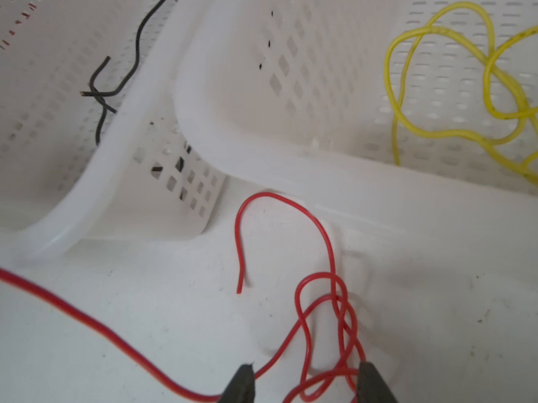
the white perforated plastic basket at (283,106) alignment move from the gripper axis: 0.3 in left, then 3.0 in up
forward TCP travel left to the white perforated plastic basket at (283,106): 2.9 in
